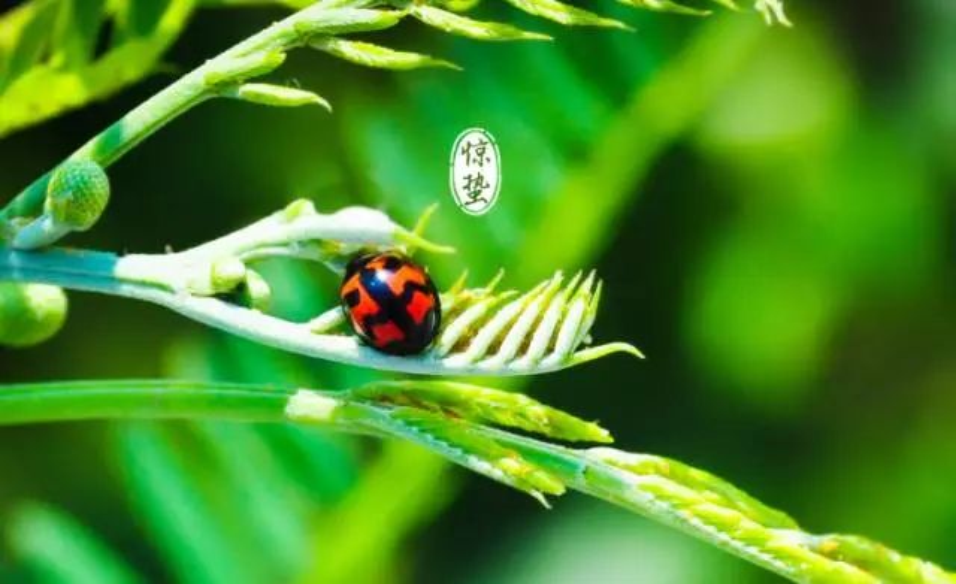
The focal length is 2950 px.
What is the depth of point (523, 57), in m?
0.227
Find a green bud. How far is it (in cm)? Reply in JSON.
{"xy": [377, 54], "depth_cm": 14.2}
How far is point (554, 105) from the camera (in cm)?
22.8
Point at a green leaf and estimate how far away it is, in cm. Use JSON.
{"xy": [484, 408], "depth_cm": 14.6}
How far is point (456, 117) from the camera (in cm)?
22.3
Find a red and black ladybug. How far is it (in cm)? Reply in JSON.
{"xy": [390, 302], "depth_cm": 15.8}
